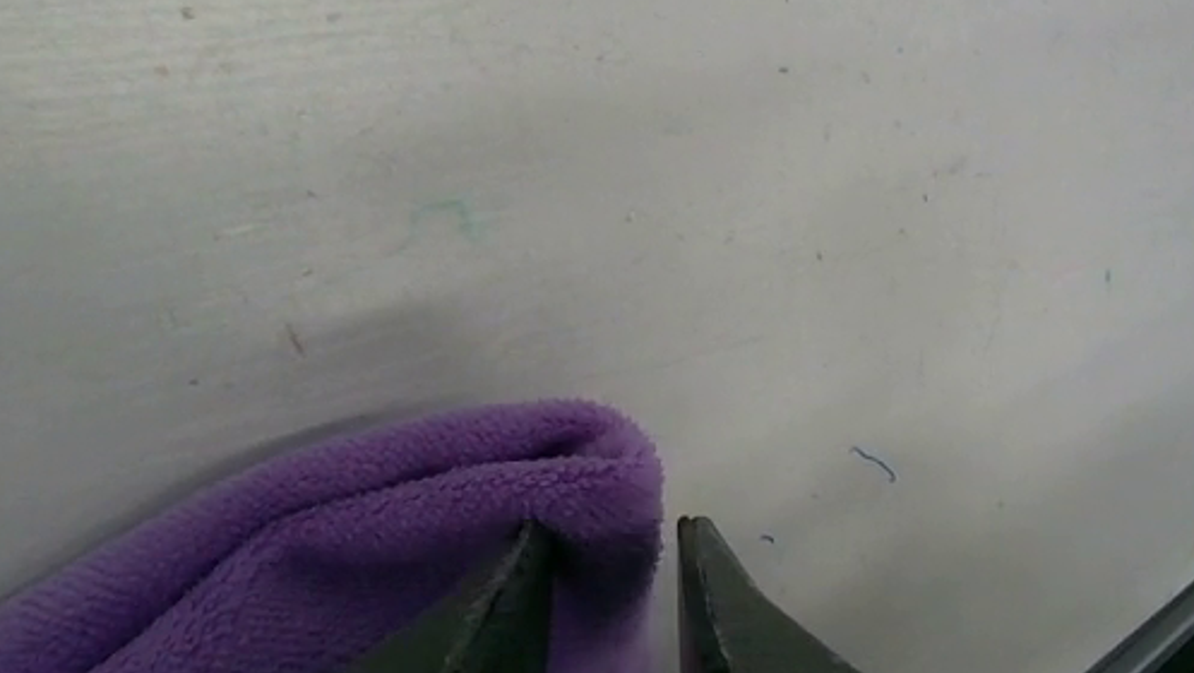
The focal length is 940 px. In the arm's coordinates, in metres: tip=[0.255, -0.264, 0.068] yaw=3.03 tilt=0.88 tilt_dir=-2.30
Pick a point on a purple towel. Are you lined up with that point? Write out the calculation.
Purple towel: at (198, 623)
Spot straight below the gripper: (467, 454)
Error right in the image ≈ -0.056 m
Error up in the image ≈ -0.016 m
Image right, in the arm's axes = (cos(yaw), sin(yaw)) = (cos(3.03), sin(3.03)) = (-0.994, 0.111)
Image up, in the arm's axes = (-sin(yaw), cos(yaw)) = (-0.111, -0.994)
Move = error right × image right + error up × image up = -0.056 × (-0.994, 0.111) + (-0.016) × (-0.111, -0.994) = (0.057, 0.010) m
New position = tip + move = (0.255, -0.264) + (0.057, 0.010) = (0.312, -0.254) m
Length of the move = √(0.057² + 0.010²) = 0.058 m
Lined up (within 0.02 m)? 0.058 ≥ 0.02, so no
